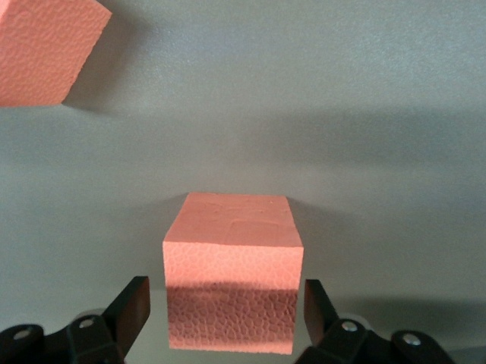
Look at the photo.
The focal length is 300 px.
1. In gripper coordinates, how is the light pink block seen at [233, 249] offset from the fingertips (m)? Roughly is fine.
0.01 m to the right, 0.04 m up, 0.04 m back.
